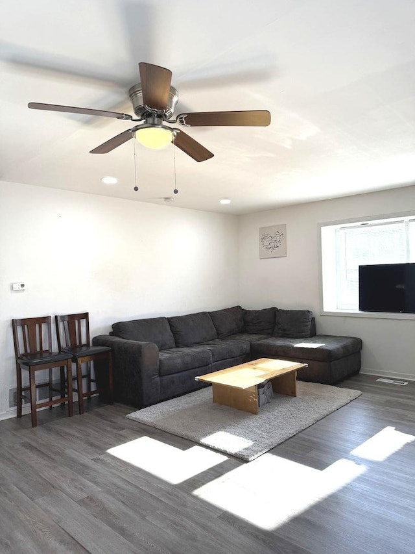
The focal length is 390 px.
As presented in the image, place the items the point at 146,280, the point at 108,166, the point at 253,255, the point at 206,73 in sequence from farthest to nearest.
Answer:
the point at 253,255 > the point at 146,280 > the point at 108,166 > the point at 206,73

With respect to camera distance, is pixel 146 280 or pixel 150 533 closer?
pixel 150 533

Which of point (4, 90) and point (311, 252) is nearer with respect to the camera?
point (4, 90)

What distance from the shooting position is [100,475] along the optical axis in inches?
106

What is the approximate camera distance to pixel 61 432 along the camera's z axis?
11.4 feet

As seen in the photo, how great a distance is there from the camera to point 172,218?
5.73 m

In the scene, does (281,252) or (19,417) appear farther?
(281,252)

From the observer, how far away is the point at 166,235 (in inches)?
222

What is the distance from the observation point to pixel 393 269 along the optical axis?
495 cm

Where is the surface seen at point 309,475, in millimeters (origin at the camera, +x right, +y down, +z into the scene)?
(678, 1318, 2590)

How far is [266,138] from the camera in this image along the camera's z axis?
9.89ft

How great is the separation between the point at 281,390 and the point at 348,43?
11.4 feet

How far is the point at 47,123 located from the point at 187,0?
4.67ft

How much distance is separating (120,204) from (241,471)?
357 cm

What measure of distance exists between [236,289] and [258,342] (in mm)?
1556

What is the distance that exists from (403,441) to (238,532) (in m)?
1.72

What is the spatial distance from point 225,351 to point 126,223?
211 centimetres

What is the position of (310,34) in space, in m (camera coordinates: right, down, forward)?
(0.46, -1.09, 1.75)

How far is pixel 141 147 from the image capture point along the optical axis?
316cm

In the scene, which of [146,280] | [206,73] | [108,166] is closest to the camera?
[206,73]

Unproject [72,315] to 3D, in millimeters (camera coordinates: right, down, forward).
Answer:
(-1519, 432, 4402)

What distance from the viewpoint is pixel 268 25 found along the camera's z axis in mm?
1678
